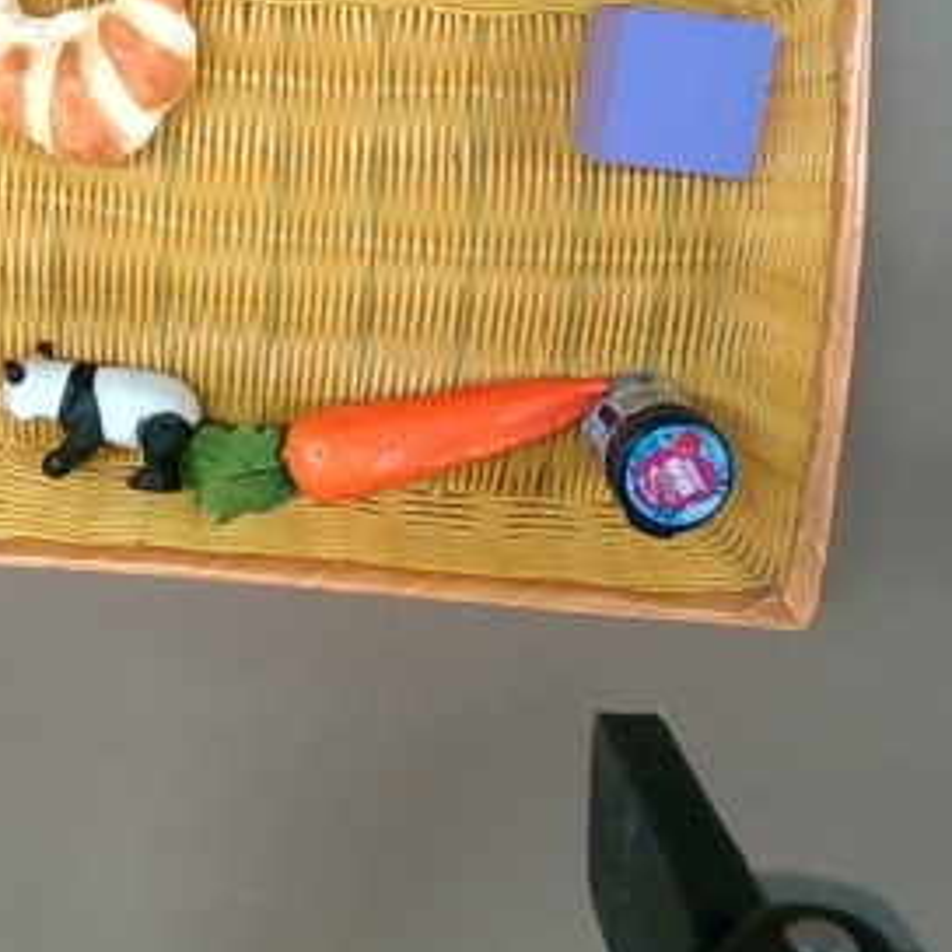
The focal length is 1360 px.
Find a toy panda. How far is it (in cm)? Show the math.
Position in the image: (106, 404)
Opposite edges: (83, 463), (107, 364)
Span in pixels = √((107 - 83)² + (463 - 364)²) = 102 px
Physical span ≈ 4.5 cm
Distance = focal length · physical span / span in pixels = 1360 · 4.5 / 102 = 60.0 cm
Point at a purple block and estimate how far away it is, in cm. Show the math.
Position in the image: (673, 89)
Opposite edges: (581, 79), (765, 102)
Span in pixels = √((765 - 581)² + (102 - 79)²) = 185 px
Physical span ≈ 7.3 cm
Distance = focal length · physical span / span in pixels = 1360 · 7.3 / 185 = 53.7 cm
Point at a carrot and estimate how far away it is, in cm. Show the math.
Position in the image: (355, 449)
Opposite edges: (288, 464), (600, 401)
Span in pixels = √((600 - 288)² + (464 - 401)²) = 318 px
Physical span ≈ 13.9 cm
Distance = focal length · physical span / span in pixels = 1360 · 13.9 / 318 = 59.4 cm
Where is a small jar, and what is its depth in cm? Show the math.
Position in the image: (666, 460)
Opposite edges: (616, 491), (698, 415)
Span in pixels = √((698 - 616)² + (491 - 415)²) = 112 px
Physical span ≈ 4.4 cm
Distance = focal length · physical span / span in pixels = 1360 · 4.4 / 112 = 53.4 cm
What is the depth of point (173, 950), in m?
0.664
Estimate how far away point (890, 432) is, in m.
0.613
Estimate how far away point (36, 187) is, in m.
0.607
